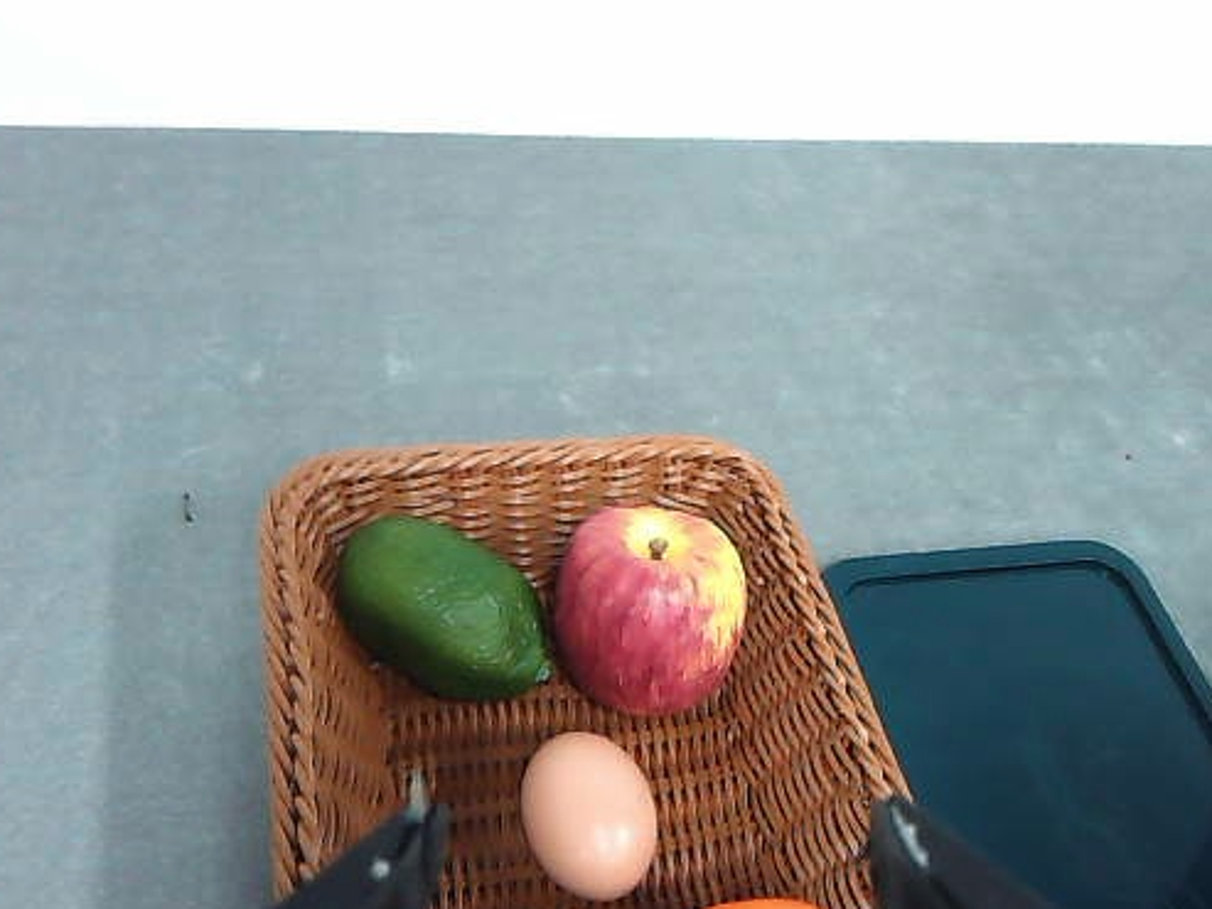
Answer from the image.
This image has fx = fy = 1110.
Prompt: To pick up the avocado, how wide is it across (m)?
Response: 0.054 meters

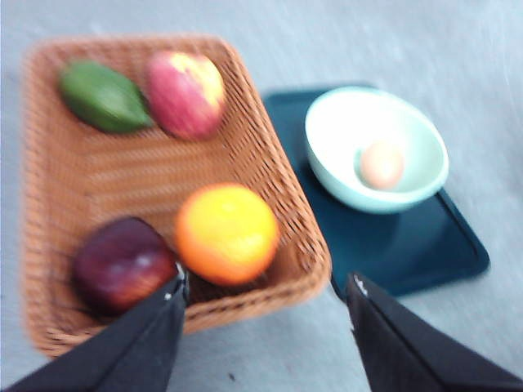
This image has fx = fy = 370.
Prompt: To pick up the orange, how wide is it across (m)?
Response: 0.077 meters

